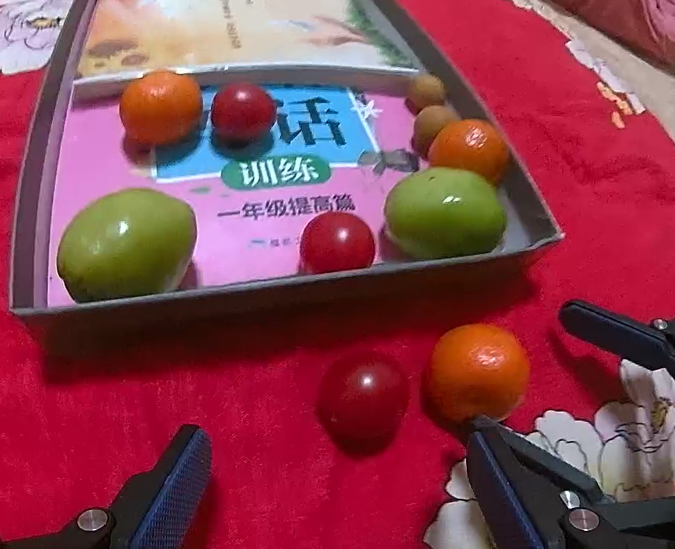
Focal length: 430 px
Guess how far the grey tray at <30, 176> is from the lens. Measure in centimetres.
13.5 cm or so.
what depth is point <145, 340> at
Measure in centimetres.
Maybe 14.0 cm.
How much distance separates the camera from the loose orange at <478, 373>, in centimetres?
It's 14.7 cm away.
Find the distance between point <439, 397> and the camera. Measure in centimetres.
Its depth is about 15.3 cm.
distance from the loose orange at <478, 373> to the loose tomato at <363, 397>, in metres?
~0.044 m
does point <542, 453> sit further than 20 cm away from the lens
No.
